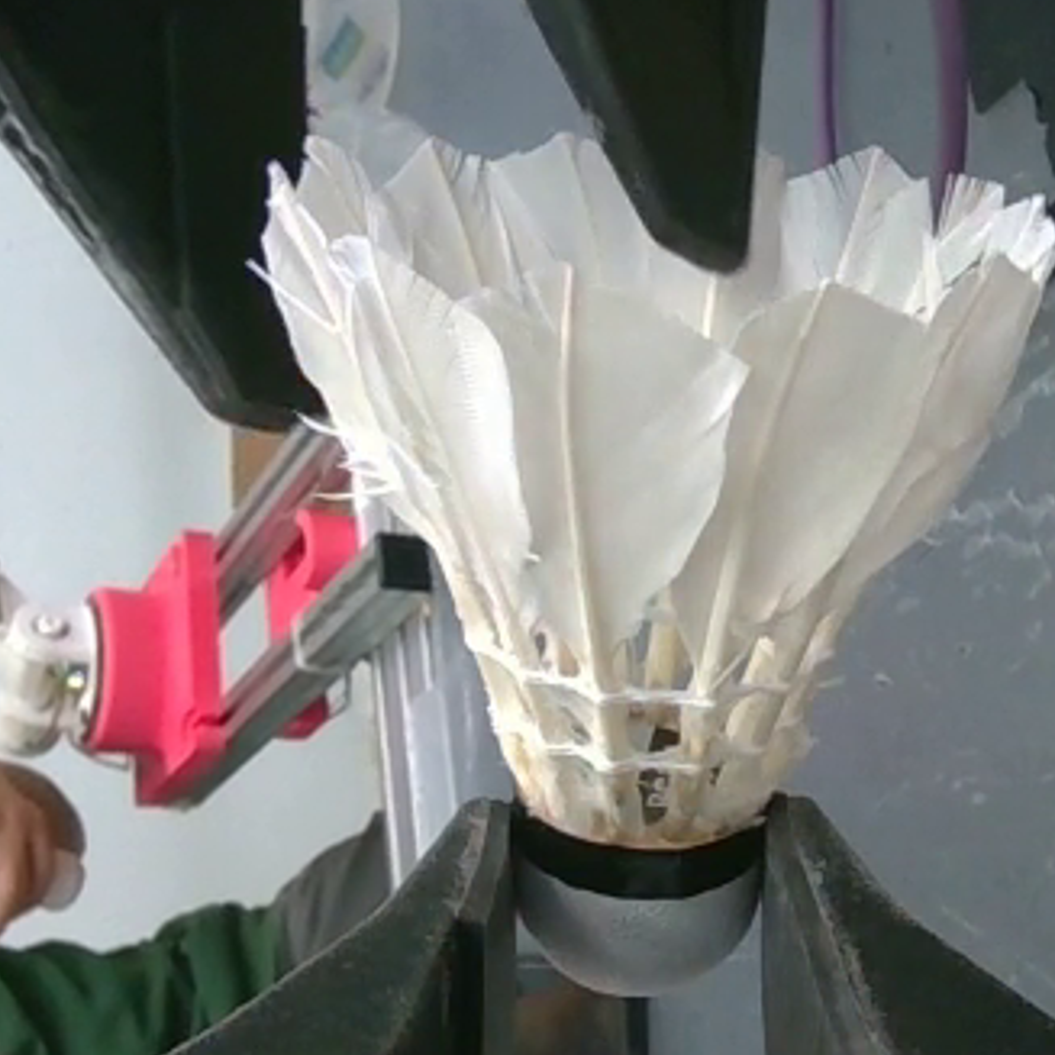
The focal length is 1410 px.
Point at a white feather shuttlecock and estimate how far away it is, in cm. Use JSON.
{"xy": [666, 437], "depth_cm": 10.4}
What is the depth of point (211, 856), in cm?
170.4
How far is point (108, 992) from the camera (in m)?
1.07
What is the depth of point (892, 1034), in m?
0.08
